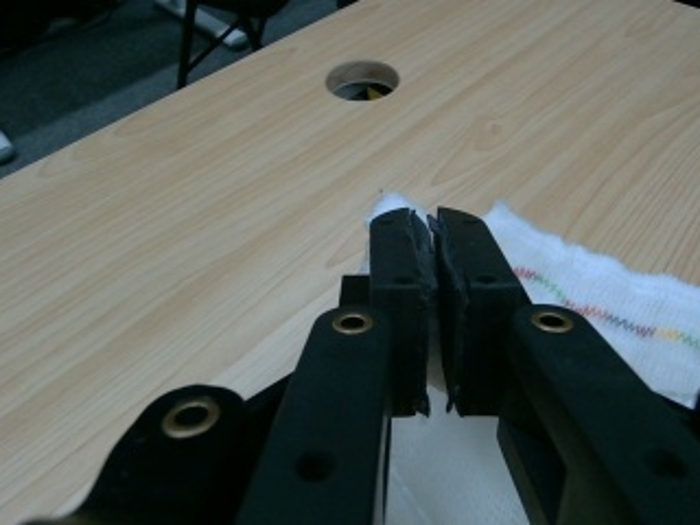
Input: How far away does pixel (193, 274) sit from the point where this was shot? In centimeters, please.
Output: ~23.0cm
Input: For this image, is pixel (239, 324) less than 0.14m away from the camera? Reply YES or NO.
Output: NO
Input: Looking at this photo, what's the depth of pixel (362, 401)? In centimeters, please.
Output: ~5.9cm
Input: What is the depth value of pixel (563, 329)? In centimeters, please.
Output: ~7.2cm
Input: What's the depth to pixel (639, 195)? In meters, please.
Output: ~0.238m
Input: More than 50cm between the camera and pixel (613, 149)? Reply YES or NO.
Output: NO
